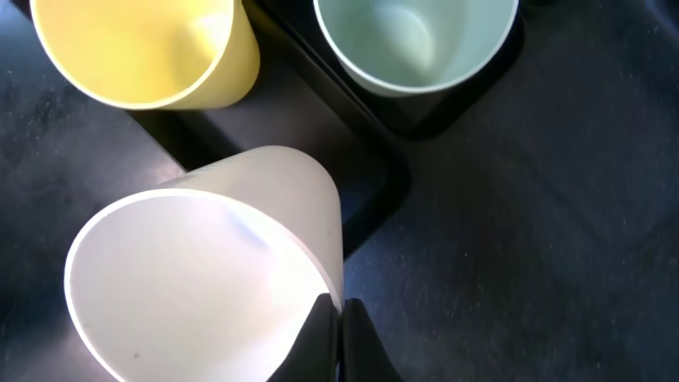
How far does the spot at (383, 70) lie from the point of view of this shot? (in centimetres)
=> 19.9 cm
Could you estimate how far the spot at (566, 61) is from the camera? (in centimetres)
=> 20.0 cm
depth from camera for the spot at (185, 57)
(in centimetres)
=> 20.1 cm
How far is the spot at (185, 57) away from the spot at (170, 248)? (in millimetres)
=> 131 mm
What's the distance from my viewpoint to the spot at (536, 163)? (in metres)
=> 0.209 m
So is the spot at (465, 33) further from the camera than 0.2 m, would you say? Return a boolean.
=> False
